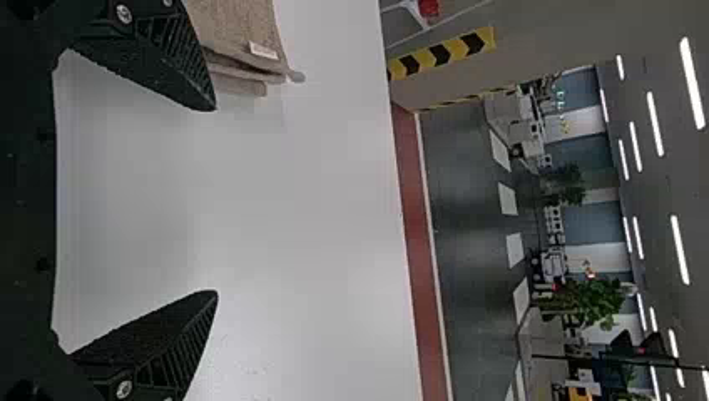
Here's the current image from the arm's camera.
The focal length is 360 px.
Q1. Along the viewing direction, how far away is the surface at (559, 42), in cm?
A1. 204.2 cm

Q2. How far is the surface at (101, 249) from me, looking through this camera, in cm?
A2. 19.7 cm

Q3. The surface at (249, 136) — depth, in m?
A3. 0.301 m

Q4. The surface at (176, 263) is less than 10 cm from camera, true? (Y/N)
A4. N

